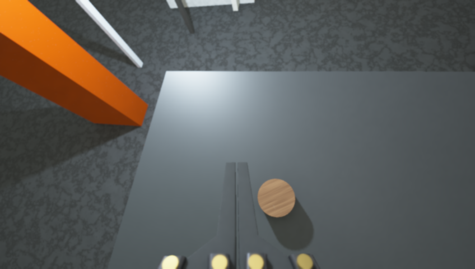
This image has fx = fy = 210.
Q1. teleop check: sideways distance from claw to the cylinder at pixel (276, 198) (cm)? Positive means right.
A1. 6.3

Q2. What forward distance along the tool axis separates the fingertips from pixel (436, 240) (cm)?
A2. 8.0

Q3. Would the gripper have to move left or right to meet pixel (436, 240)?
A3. right

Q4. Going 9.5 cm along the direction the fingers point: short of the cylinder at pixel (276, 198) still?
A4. Yes.

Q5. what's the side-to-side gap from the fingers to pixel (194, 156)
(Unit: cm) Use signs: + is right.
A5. -7.9

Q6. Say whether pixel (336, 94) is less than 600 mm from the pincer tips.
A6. Yes.

